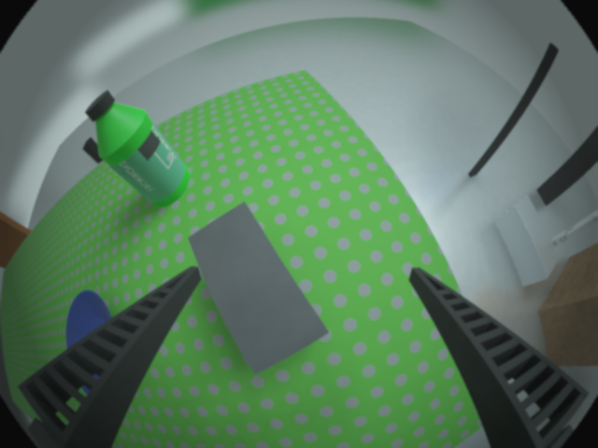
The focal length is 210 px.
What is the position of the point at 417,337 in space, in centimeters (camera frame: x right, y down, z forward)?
(10.3, 9.9, 14.8)

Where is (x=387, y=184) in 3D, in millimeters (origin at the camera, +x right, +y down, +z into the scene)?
(94, -42, 212)

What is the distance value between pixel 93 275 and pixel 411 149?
1.574 meters

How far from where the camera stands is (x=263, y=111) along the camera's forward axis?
281 mm

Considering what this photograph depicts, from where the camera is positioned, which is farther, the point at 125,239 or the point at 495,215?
the point at 495,215

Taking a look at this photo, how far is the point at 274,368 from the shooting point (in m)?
0.151

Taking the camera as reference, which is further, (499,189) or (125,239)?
(499,189)

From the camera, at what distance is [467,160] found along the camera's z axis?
46.15 inches

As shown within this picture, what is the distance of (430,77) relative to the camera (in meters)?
1.661

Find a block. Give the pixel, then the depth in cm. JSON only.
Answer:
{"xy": [254, 289], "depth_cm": 12.2}

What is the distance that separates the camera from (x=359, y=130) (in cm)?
24.8

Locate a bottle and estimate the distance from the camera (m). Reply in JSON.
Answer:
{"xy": [137, 150], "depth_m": 0.152}

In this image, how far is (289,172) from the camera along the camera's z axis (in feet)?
0.750

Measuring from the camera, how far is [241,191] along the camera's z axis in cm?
22.4

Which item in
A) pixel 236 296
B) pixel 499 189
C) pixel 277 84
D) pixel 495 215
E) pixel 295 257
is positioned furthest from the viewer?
pixel 499 189

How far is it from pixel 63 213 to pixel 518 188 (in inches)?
94.82

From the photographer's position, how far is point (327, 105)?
27.4 centimetres

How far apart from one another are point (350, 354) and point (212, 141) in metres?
0.298

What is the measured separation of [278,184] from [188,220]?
109 mm
